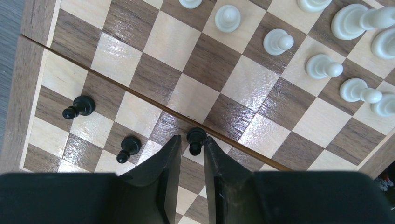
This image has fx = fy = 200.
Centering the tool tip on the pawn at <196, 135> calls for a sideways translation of 0.4 centimeters to the right.
